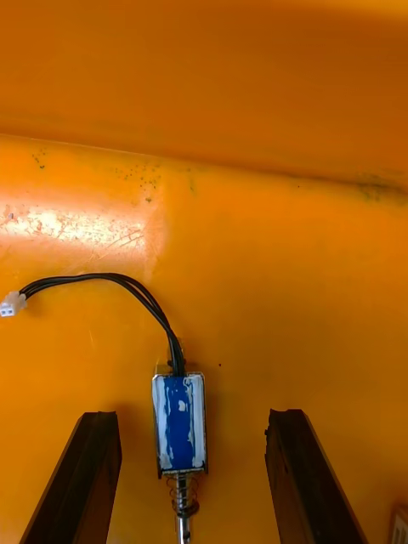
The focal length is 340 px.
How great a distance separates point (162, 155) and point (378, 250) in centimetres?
8.3

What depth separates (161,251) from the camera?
4.50 inches

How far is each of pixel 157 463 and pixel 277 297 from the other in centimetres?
6.5

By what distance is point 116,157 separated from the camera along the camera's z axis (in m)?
0.116

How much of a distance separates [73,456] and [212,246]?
0.238 ft

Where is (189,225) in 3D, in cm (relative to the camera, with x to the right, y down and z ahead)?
(-0.2, -1.3, 11.5)

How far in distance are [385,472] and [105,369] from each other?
0.100 meters

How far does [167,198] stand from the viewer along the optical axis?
11.6cm

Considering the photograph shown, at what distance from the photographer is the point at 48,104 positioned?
91 millimetres

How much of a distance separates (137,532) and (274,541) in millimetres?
45

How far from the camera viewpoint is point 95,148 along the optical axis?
0.116 meters

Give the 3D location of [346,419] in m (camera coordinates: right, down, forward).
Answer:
(0.051, 0.053, 0.112)

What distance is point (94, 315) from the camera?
0.368ft

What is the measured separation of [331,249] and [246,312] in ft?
0.123

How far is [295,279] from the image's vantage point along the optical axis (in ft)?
0.378

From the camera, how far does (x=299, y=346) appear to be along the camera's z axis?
11.4 cm

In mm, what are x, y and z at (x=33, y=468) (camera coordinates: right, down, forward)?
(-53, 67, 108)

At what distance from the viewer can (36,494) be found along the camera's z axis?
10.8 cm
